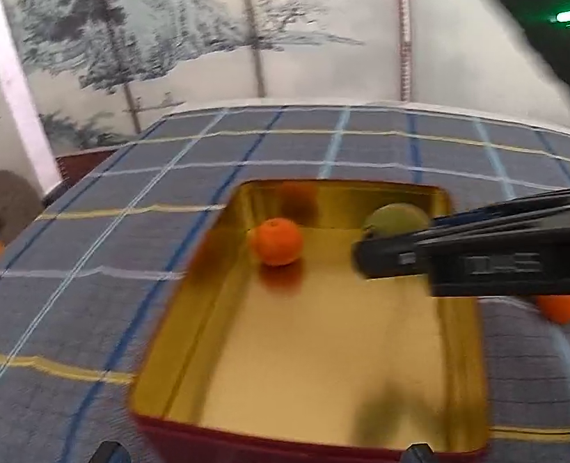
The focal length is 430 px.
What's the z-distance of point (x=506, y=259) from the camera? Approx. 11.5 centimetres
Depth to point (x=568, y=196), please. Approx. 17.0 centimetres
For the log: distance between point (x=98, y=256) and point (x=568, y=196)? Approx. 38.0 centimetres
